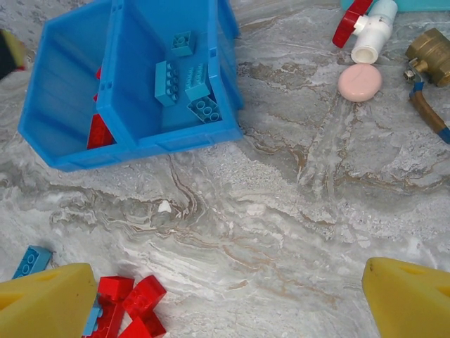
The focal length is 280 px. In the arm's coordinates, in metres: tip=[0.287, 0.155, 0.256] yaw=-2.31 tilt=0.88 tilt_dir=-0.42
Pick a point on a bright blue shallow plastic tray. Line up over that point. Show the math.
Bright blue shallow plastic tray: at (124, 36)
Where the gripper would land: (306, 276)
Error right in the picture ≈ -0.196 m
Error up in the picture ≈ 0.313 m
Picture right, in the arm's axes = (cos(yaw), sin(yaw)) = (cos(-2.31), sin(-2.31)) = (-0.674, -0.739)
Picture up, in the arm's axes = (-sin(yaw), cos(yaw)) = (0.739, -0.674)
Move = error right × picture right + error up × picture up = -0.196 × (-0.674, -0.739) + 0.313 × (0.739, -0.674) = (0.363, -0.066) m
Goal = tip + move = (0.287, 0.155) + (0.363, -0.066) = (0.650, 0.089) m
Distance to move = √(0.363² + (-0.066)²) = 0.369 m
Already lined up (within 0.02 m)? 0.369 ≥ 0.02, so no
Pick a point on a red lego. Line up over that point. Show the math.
Red lego: at (149, 291)
Where the gripper would land: (306, 276)
Error right in the picture ≈ -0.192 m
Error up in the picture ≈ -0.014 m
Picture right, in the arm's axes = (cos(yaw), sin(yaw)) = (cos(-2.31), sin(-2.31)) = (-0.674, -0.739)
Picture up, in the arm's axes = (-sin(yaw), cos(yaw)) = (0.739, -0.674)
Move = error right × picture right + error up × picture up = -0.192 × (-0.674, -0.739) + (-0.014) × (0.739, -0.674) = (0.119, 0.151) m
Goal = tip + move = (0.287, 0.155) + (0.119, 0.151) = (0.406, 0.306) m
Distance to move = √(0.119² + 0.151²) = 0.192 m
Already lined up (within 0.02 m)? 0.192 ≥ 0.02, so no
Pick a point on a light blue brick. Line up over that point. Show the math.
Light blue brick: at (166, 77)
Where the gripper would land: (306, 276)
Error right in the picture ≈ -0.171 m
Error up in the picture ≈ 0.290 m
Picture right, in the arm's axes = (cos(yaw), sin(yaw)) = (cos(-2.31), sin(-2.31)) = (-0.674, -0.739)
Picture up, in the arm's axes = (-sin(yaw), cos(yaw)) = (0.739, -0.674)
Move = error right × picture right + error up × picture up = -0.171 × (-0.674, -0.739) + 0.290 × (0.739, -0.674) = (0.330, -0.069) m
Goal = tip + move = (0.287, 0.155) + (0.330, -0.069) = (0.617, 0.086) m
Distance to move = √(0.330² + (-0.069)²) = 0.337 m
Already lined up (within 0.02 m)? 0.337 ≥ 0.02, so no
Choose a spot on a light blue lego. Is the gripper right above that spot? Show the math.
Light blue lego: at (183, 44)
Where the gripper would land: (306, 276)
Error right in the picture ≈ -0.148 m
Error up in the picture ≈ 0.359 m
Picture right, in the arm's axes = (cos(yaw), sin(yaw)) = (cos(-2.31), sin(-2.31)) = (-0.674, -0.739)
Picture up, in the arm's axes = (-sin(yaw), cos(yaw)) = (0.739, -0.674)
Move = error right × picture right + error up × picture up = -0.148 × (-0.674, -0.739) + 0.359 × (0.739, -0.674) = (0.365, -0.133) m
Goal = tip + move = (0.287, 0.155) + (0.365, -0.133) = (0.652, 0.022) m
Distance to move = √(0.365² + (-0.133)²) = 0.388 m
Lined up (within 0.02 m)? 0.388 ≥ 0.02, so no
